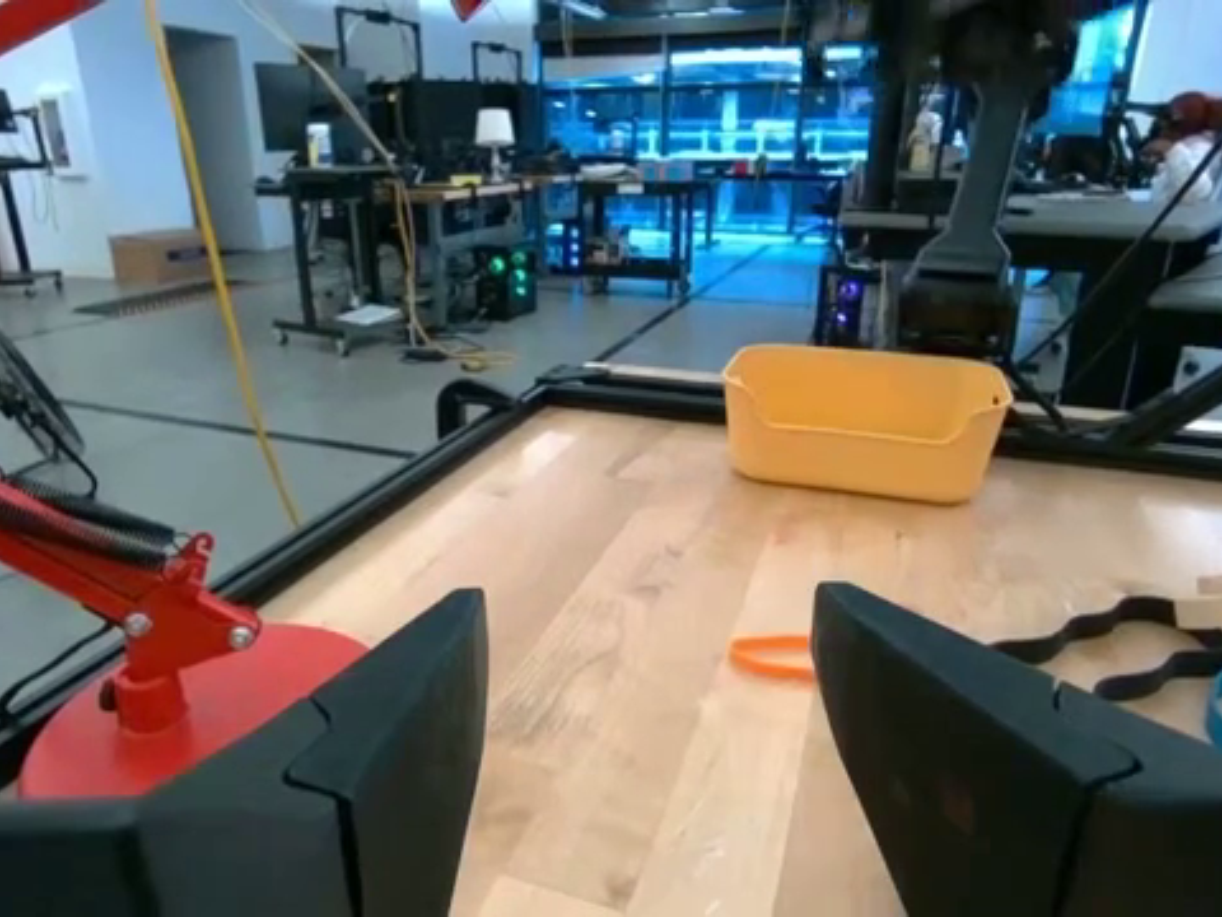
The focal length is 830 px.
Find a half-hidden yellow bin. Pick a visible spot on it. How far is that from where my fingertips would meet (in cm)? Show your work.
Where the fingertips would meet: at (646, 611), depth ~ 11.0 cm
Half-hidden yellow bin: at (831, 434), depth ~ 59.1 cm
Ahead = object depth - fingertip depth = 59.1 - 11.0 = 48.1 cm
Right of the fingertips ~ 17.7 cm
Down from the fingertips ~ -4.2 cm
Total distance = sqrt(ahead**2 + right**2 + down**2) = sqrt(48.1**2 + 17.7**2 + (-4.2)**2) = 51.4 cm
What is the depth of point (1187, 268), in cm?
133.8
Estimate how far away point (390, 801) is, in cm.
6.7
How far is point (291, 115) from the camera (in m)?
4.350
